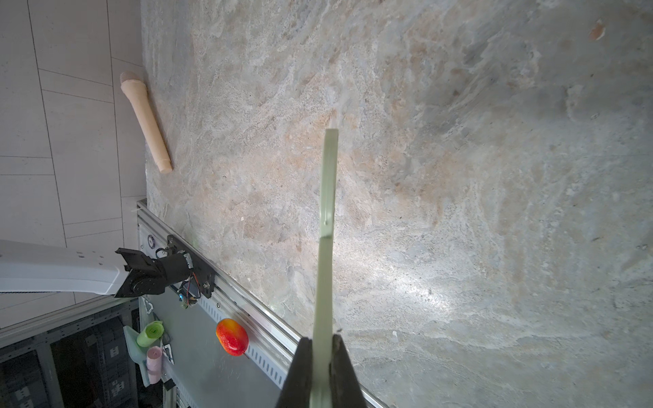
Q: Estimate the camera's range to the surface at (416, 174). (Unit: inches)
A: 9.7 inches
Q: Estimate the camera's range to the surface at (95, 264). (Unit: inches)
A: 15.8 inches
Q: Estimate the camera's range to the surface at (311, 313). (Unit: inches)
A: 14.3 inches
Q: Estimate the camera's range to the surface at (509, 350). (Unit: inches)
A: 8.7 inches
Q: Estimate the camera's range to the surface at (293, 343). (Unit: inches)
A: 15.6 inches
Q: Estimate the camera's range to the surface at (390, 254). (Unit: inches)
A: 10.9 inches
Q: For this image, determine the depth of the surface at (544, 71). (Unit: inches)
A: 7.1 inches
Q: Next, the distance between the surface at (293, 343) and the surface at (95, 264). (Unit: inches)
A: 14.6 inches
